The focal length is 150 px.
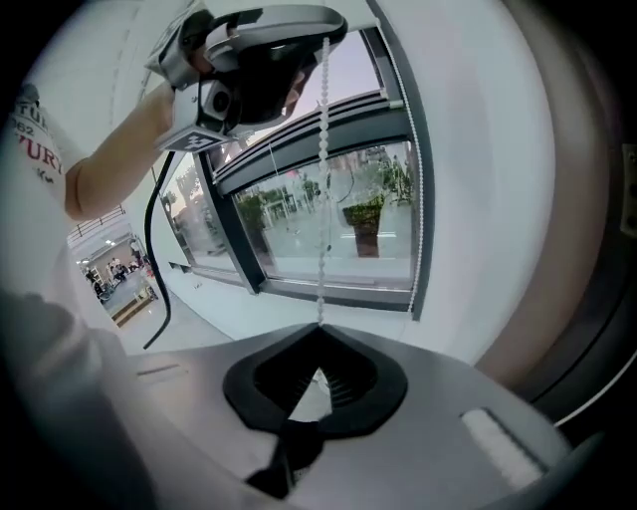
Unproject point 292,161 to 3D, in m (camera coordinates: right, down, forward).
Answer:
(-0.100, -0.293, 0.441)

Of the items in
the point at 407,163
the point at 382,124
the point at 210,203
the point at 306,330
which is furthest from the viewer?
the point at 210,203

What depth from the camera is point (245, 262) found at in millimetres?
805

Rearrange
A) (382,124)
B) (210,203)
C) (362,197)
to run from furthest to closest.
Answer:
(210,203) → (362,197) → (382,124)

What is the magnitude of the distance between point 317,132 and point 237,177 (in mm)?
394

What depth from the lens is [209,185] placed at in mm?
591

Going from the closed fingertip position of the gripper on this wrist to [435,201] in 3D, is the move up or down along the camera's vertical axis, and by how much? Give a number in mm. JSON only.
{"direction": "up", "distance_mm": 180}

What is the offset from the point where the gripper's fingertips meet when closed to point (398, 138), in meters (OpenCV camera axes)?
(0.210, -0.357, 0.216)

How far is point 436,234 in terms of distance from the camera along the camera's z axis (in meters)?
0.347

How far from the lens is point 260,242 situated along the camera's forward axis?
0.829 meters

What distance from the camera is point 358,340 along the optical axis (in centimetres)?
7.8

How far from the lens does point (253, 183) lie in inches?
23.32

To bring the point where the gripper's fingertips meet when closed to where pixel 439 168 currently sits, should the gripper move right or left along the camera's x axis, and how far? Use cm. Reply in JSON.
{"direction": "right", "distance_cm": 27.8}

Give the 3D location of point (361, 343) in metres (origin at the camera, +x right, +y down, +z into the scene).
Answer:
(0.021, 0.050, 0.074)

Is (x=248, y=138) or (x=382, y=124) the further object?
(x=248, y=138)

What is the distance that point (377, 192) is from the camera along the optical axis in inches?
18.72

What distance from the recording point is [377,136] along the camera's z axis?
1.063ft

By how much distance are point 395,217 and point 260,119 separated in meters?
0.500

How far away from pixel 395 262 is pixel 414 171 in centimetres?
35.6

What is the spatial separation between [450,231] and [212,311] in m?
1.329

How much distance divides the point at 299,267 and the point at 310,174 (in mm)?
486

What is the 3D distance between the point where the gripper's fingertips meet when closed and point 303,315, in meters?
0.637

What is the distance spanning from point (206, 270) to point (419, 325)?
182.0 centimetres

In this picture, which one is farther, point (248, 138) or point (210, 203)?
point (210, 203)

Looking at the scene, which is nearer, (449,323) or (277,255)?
(449,323)

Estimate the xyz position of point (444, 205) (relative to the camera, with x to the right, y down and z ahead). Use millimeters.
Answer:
(294, -112, 297)

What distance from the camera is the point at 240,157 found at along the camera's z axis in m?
0.492
